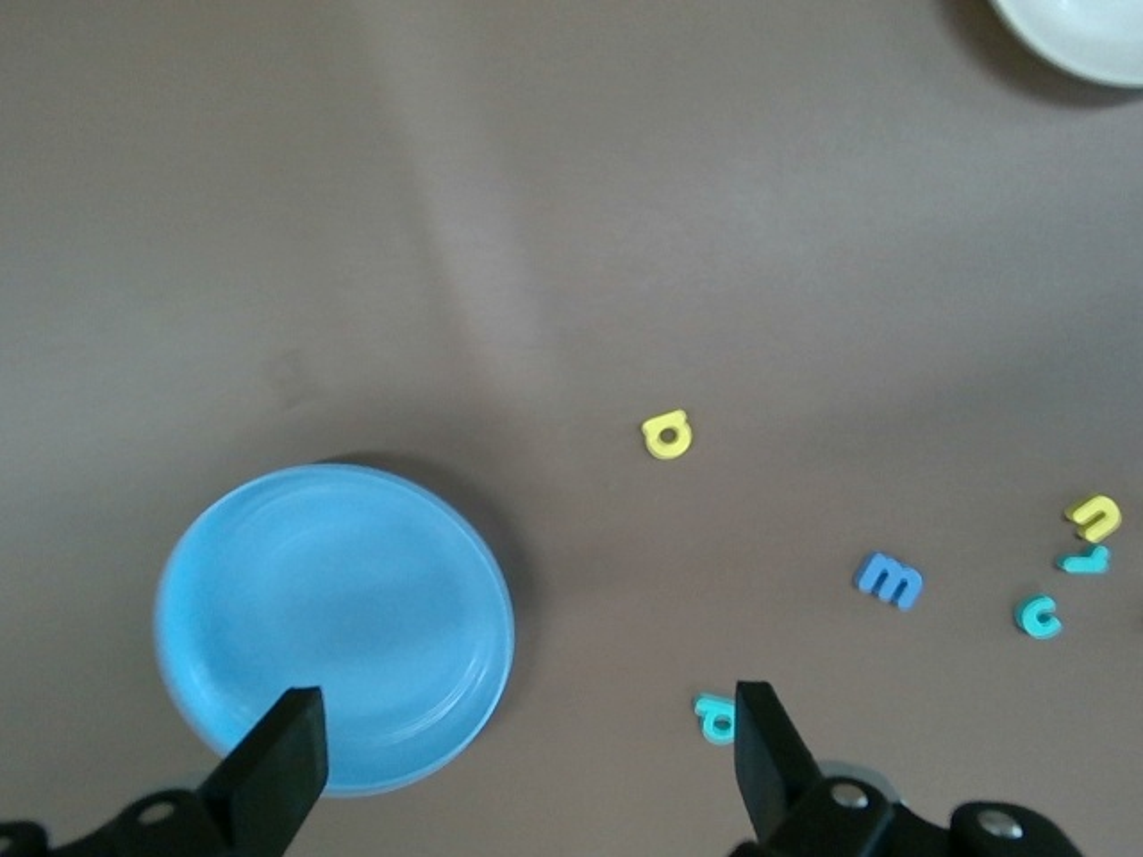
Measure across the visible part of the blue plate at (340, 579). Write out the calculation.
Physical span ≈ 19.8 cm
Edges: (168, 561), (502, 688)
Span in the image = √((502 − 168)² + (688 − 561)²) = 357 px
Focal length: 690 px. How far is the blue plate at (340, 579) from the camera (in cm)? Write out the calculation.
Distance = focal length × physical span / span in the image = 690 × 19.8 / 357 = 38.3 cm
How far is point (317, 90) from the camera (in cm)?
36.0
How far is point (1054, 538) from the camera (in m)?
0.412
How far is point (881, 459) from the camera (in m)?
0.402
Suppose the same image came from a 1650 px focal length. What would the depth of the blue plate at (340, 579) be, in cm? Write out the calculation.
Distance = focal length × physical span / span in the image = 1650 × 19.8 / 357 = 91.5 cm
